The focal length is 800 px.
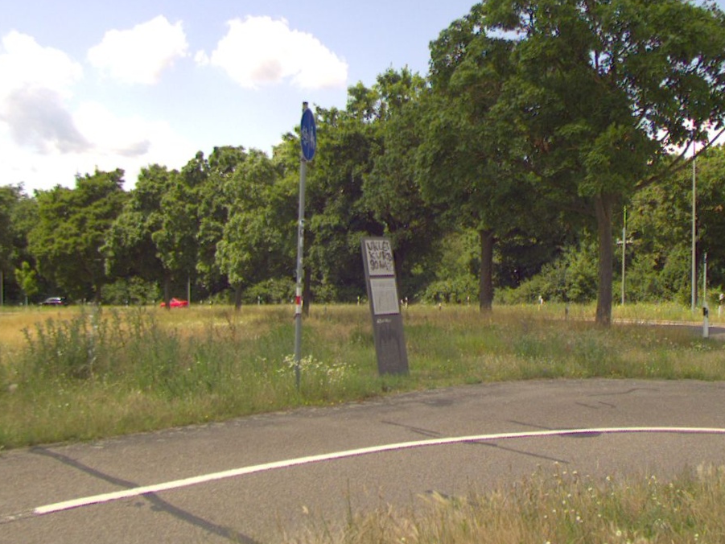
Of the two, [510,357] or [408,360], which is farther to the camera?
[510,357]

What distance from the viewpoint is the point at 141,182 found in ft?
234

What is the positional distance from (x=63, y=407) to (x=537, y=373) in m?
6.99

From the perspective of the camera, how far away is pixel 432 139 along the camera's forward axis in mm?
19897

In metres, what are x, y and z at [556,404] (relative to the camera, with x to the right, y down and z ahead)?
(2.28, 1.49, 9.31)

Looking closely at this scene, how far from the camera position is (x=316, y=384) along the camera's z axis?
30.5 ft

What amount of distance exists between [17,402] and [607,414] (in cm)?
608

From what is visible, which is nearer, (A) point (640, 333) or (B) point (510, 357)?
(B) point (510, 357)

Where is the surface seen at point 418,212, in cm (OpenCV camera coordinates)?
(233, -243, 3358)

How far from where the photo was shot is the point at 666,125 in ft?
75.0

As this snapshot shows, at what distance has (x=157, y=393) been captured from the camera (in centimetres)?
839

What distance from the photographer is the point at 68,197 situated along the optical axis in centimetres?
7838

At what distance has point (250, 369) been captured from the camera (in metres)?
9.10

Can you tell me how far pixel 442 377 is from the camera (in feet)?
37.1

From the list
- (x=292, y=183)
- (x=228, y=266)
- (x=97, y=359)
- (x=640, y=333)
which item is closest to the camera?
(x=97, y=359)

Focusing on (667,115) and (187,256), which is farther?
(187,256)

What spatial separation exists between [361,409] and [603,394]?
11.7ft

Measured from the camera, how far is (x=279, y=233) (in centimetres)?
4844

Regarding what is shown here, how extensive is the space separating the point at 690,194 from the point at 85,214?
55.9 m

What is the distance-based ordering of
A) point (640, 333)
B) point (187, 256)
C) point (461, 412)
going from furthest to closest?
point (187, 256), point (640, 333), point (461, 412)

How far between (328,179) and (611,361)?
26461 millimetres

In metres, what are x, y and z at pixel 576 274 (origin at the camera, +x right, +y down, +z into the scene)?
(17.42, 0.21, 64.65)

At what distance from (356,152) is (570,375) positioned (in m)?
31.8
